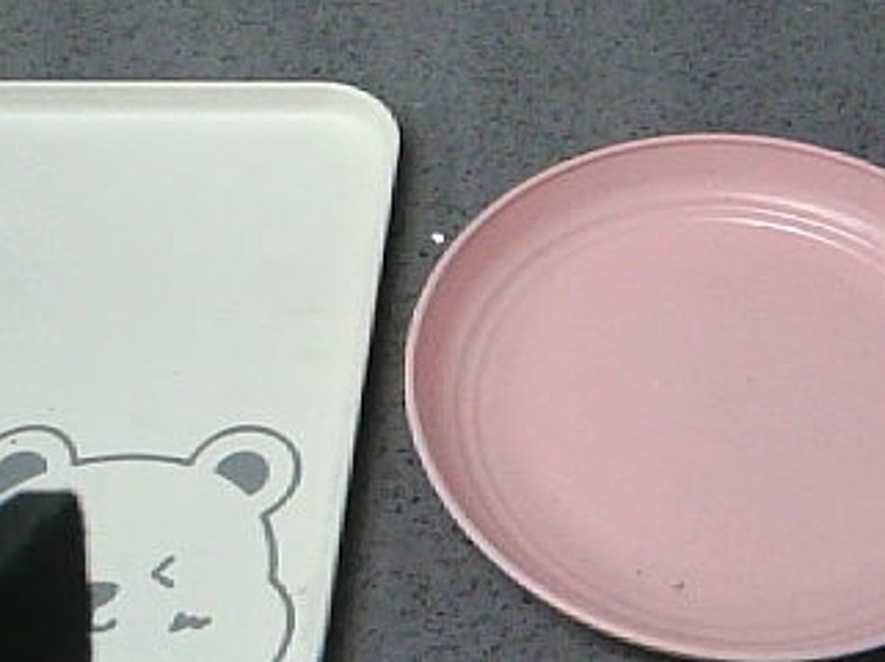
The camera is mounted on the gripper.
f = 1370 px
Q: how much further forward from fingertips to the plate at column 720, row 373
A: 29.6 centimetres
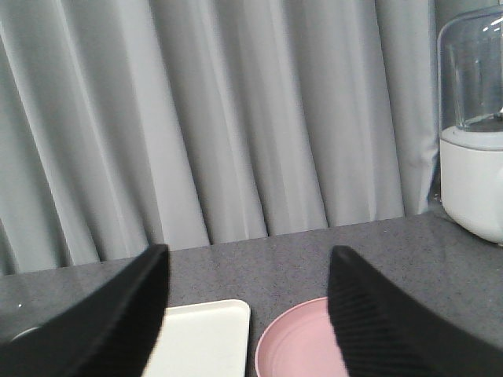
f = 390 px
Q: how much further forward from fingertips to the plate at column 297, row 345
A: 27.8 centimetres
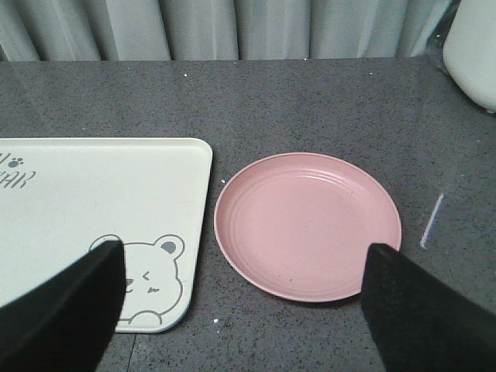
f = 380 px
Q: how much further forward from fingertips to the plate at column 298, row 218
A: 29.4 centimetres
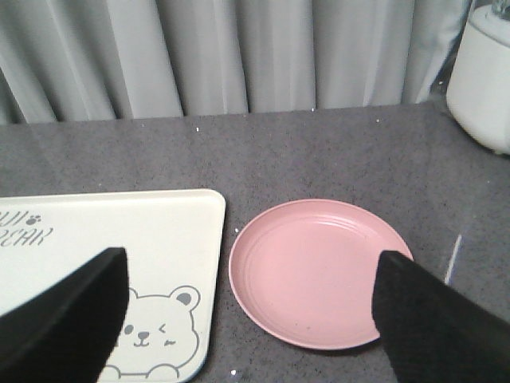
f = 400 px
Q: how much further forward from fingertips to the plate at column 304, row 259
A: 29.8 centimetres
